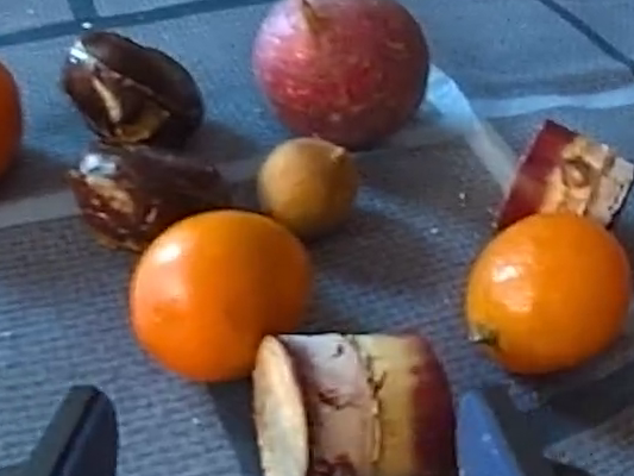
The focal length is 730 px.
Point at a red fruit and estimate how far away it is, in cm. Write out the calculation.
Pixel: (343, 58)
Opposite edges: (255, 39), (425, 84)
Span in pixels = √((425 - 255)² + (84 - 39)²) = 176 px
Physical span ≈ 5.0 cm
Distance = focal length · physical span / span in pixels = 730 · 5.0 / 176 = 20.7 cm
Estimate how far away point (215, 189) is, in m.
0.173
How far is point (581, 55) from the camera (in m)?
0.280
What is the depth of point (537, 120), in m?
0.231
